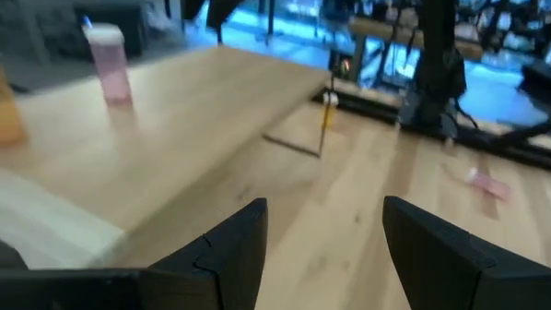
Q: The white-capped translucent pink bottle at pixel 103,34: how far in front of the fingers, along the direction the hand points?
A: 170 mm.
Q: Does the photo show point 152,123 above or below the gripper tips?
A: Point 152,123 appears above the gripper tips in the photo.
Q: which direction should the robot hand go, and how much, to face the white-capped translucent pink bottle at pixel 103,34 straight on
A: Correction is 173 mm left and 69 mm up.
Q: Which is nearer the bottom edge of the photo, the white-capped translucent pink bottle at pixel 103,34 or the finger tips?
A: The finger tips are closer to the bottom edge than the white-capped translucent pink bottle at pixel 103,34.
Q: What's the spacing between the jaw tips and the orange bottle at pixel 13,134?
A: Estimated at 232 mm.
